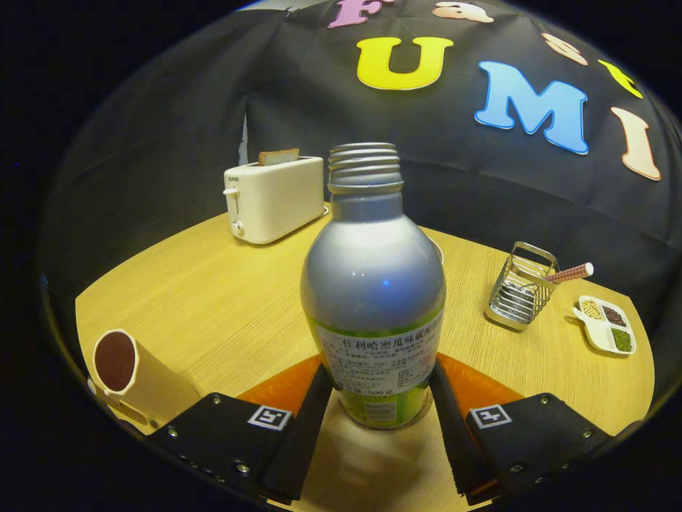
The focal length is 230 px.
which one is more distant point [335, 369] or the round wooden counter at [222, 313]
Probably the round wooden counter at [222, 313].
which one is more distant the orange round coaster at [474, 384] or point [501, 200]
Probably point [501, 200].
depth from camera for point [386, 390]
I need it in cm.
It's about 9.2 centimeters away.
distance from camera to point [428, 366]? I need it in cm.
Somewhere near 9.6 centimeters.
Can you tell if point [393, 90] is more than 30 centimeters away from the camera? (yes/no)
yes
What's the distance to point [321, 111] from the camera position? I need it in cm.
Its depth is about 65.8 centimeters.
